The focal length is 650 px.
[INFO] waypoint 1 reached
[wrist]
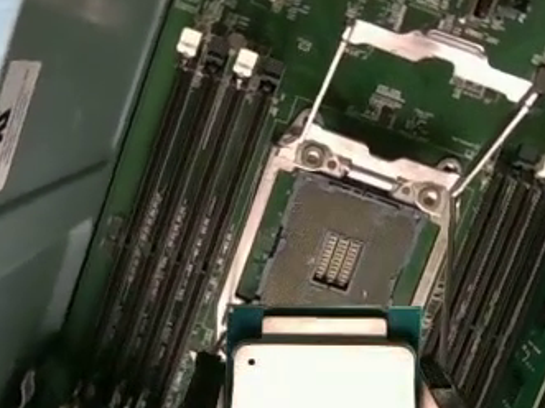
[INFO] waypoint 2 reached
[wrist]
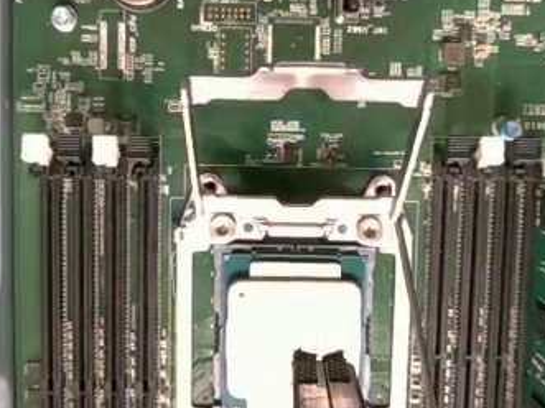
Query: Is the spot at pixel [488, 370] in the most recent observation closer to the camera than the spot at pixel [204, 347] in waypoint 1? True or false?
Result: true
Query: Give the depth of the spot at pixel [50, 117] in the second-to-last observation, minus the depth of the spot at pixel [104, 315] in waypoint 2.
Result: -57 mm
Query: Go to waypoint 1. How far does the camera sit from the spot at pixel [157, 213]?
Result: around 250 mm
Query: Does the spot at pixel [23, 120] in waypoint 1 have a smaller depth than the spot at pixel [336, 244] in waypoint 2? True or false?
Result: true
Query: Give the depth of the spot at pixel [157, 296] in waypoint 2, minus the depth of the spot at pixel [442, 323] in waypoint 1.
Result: -39 mm
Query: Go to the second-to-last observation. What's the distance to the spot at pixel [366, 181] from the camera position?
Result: around 242 mm
